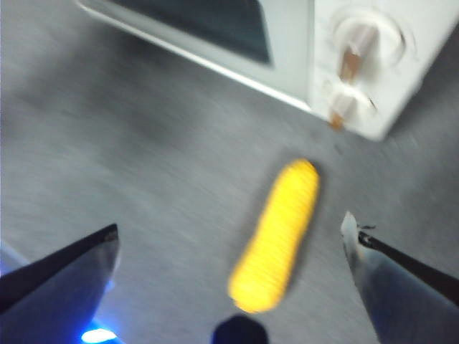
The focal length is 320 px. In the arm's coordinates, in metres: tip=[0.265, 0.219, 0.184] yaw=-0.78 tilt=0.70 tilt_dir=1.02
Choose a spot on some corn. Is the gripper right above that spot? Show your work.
Corn: pixel (276, 237)
Going straight down, the gripper lands at: (265, 254)
Gap right in the image ≈ 0.009 m
Gap up in the image ≈ 0.013 m
Image right, in the arm's axes = (cos(yaw), sin(yaw)) = (cos(-0.78), sin(-0.78)) = (0.711, -0.703)
Image up, in the arm's axes = (-sin(yaw), cos(yaw)) = (0.703, 0.711)
Move = gap right × image right + gap up × image up = 0.009 × (0.711, -0.703) + 0.013 × (0.703, 0.711) = (0.016, 0.003) m
Target = tip + move = (0.265, 0.219) + (0.016, 0.003) = (0.281, 0.222) m
Length of the move = √(0.016² + 0.003²) = 0.016 m
Lined up (within 0.02 m)? 0.016 < 0.02, so yes
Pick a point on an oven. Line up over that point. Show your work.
Oven: pixel (344, 43)
Going straight down, the gripper lands at: (265, 254)
Gap right in the image ≈ 0.051 m
Gap up in the image ≈ 0.092 m
Image right, in the arm's axes = (cos(yaw), sin(yaw)) = (cos(-0.78), sin(-0.78)) = (0.711, -0.703)
Image up, in the arm's axes = (-sin(yaw), cos(yaw)) = (0.703, 0.711)
Move = gap right × image right + gap up × image up = 0.051 × (0.711, -0.703) + 0.092 × (0.703, 0.711) = (0.101, 0.030) m
Target = tip + move = (0.265, 0.219) + (0.101, 0.030) = (0.366, 0.249) m
Length of the move = √(0.101² + 0.030²) = 0.105 m
Lined up before moving (within 0.02 m)? 0.105 ≥ 0.02, so no
